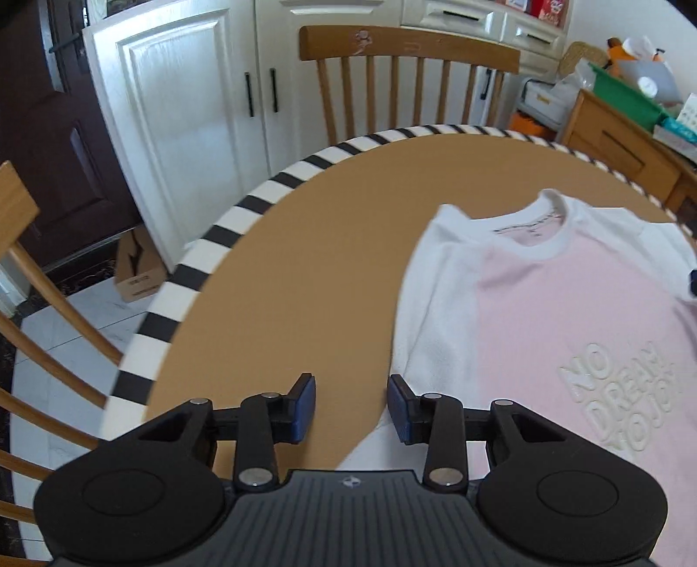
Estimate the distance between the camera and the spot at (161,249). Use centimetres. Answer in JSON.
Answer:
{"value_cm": 99}
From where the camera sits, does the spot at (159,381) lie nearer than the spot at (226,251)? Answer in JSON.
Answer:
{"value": true}
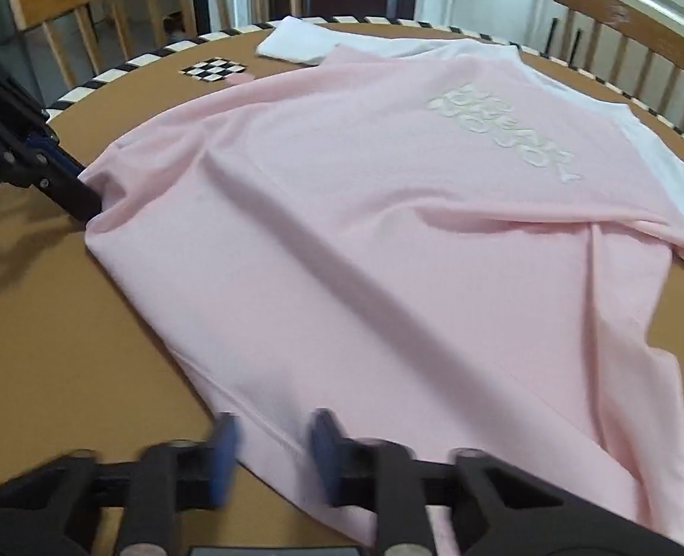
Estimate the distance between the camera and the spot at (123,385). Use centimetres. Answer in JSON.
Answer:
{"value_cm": 18}
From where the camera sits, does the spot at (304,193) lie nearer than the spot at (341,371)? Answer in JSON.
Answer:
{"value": false}
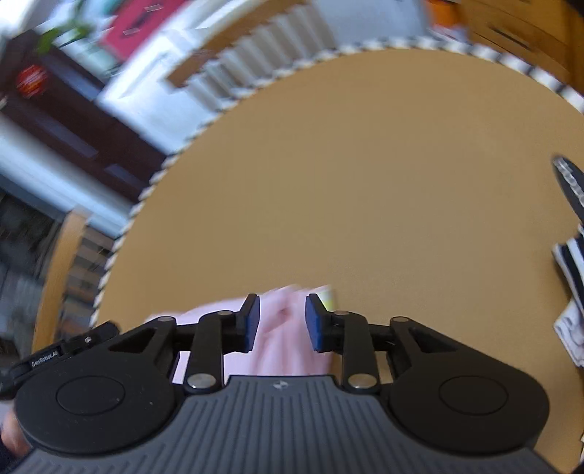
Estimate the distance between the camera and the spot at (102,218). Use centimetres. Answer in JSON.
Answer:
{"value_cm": 189}
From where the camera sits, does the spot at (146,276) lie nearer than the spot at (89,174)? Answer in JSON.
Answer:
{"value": true}
